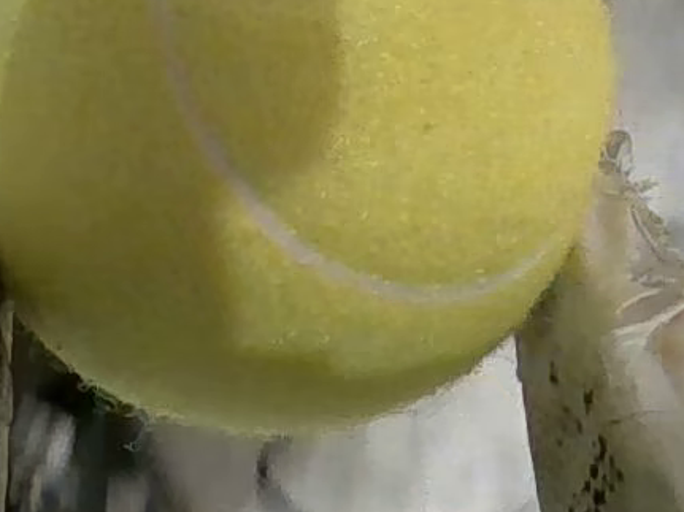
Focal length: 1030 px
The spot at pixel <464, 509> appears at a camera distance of 743 millimetres.
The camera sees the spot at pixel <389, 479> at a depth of 696 millimetres.
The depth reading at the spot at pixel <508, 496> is 749 millimetres.
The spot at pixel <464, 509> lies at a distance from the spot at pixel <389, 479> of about 76 millimetres.
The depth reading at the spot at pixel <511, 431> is 695 millimetres.
